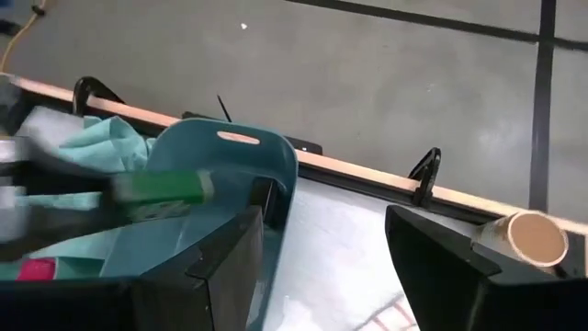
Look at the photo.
**Question:** I'd like the distance from the camera to pixel (60, 76). Give it in meters. Answer in JSON.
**Answer:** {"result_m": 1.65}

**Question:** Which is the more faraway one, pixel (387, 113) or pixel (422, 299)? Answer in JSON.
**Answer:** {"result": "pixel (387, 113)"}

**Question:** Say the depth of pixel (396, 59). Give it in meters. Answer in JSON.
**Answer:** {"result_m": 1.56}

**Question:** which one is more distant pixel (544, 196) or pixel (538, 56)
Answer in JSON.
**Answer:** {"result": "pixel (538, 56)"}

**Question:** Depth of pixel (35, 122) from the viewer? Give it in meters. Answer in JSON.
**Answer:** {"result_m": 0.55}

